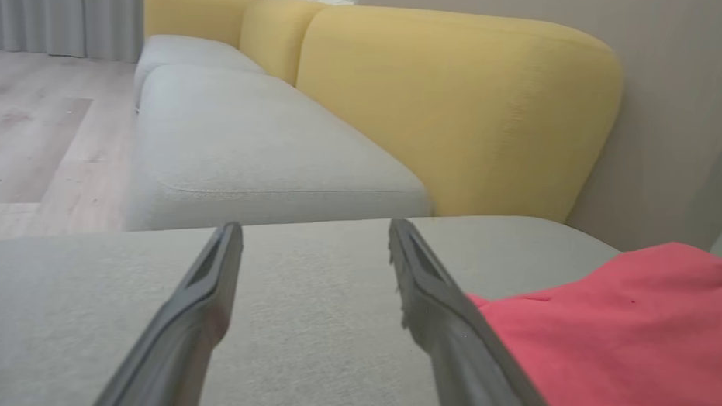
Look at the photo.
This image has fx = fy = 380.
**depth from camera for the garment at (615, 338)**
Around 27 cm.

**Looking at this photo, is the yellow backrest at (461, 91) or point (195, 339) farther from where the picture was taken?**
The yellow backrest at (461, 91) lies farther out.

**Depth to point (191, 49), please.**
It's roughly 182 cm from the lens.

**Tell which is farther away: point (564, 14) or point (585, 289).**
Point (564, 14), by depth.

